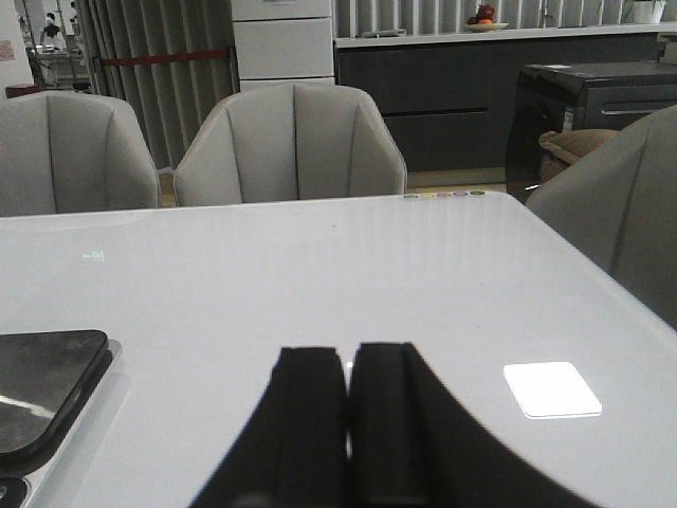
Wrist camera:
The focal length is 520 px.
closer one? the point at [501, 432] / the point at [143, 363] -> point at [501, 432]
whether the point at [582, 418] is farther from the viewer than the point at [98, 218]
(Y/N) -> N
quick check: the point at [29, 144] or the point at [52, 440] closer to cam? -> point at [52, 440]
